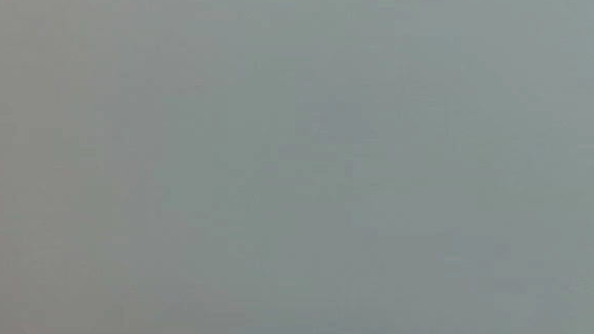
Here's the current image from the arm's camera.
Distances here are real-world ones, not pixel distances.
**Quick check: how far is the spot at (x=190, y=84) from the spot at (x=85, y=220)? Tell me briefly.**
Around 8.0 centimeters.

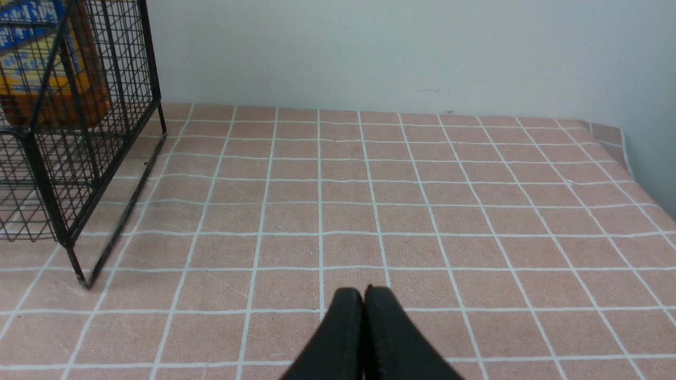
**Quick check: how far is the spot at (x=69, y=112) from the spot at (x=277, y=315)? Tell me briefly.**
Around 26.0 centimeters.

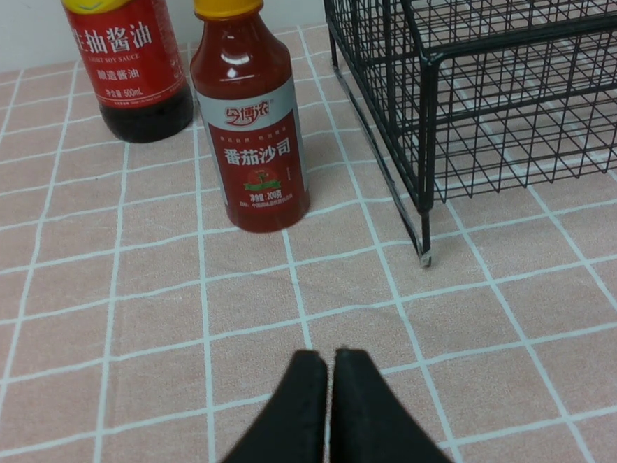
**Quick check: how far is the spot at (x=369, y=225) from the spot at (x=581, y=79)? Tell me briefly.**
Around 21.4 centimeters.

